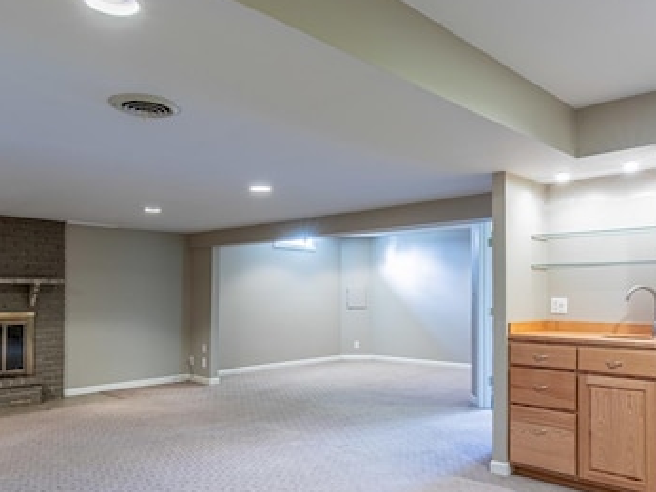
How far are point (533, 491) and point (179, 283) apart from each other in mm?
5996

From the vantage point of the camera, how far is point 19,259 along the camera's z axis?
668 centimetres

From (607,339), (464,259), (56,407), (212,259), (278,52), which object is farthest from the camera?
(464,259)

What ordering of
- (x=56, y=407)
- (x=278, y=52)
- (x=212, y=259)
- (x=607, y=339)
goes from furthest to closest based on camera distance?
(x=212, y=259), (x=56, y=407), (x=607, y=339), (x=278, y=52)

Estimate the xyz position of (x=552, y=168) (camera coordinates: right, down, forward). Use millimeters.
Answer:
(1544, -524, 3840)

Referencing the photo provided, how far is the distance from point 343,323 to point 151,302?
3951mm

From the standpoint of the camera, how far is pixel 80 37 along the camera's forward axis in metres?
2.01

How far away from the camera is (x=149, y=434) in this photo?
5061 mm

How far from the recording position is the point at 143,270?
7.82 m

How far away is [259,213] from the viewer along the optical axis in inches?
250

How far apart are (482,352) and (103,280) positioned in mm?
4985

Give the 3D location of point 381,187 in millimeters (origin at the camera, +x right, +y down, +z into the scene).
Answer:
(463, -496, 4841)

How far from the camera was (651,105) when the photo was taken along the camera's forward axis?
3.32 meters

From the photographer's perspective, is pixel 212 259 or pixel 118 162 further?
pixel 212 259

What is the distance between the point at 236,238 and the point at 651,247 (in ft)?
16.8

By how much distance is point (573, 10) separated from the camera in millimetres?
2391

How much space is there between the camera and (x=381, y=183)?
4.67 m

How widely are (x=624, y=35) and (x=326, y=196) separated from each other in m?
3.08

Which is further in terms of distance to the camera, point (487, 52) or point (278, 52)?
point (487, 52)

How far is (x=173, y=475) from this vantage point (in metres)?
3.85

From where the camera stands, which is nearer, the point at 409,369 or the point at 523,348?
the point at 523,348

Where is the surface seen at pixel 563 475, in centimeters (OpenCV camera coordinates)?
(157, 154, 355)

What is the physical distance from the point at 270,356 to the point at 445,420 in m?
4.26
